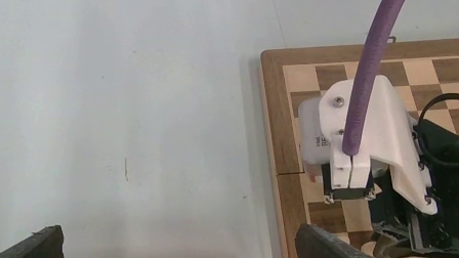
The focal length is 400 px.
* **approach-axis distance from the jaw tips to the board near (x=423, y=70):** 10.7 in
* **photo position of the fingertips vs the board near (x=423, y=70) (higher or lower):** Lower
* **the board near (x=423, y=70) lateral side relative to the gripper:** Right
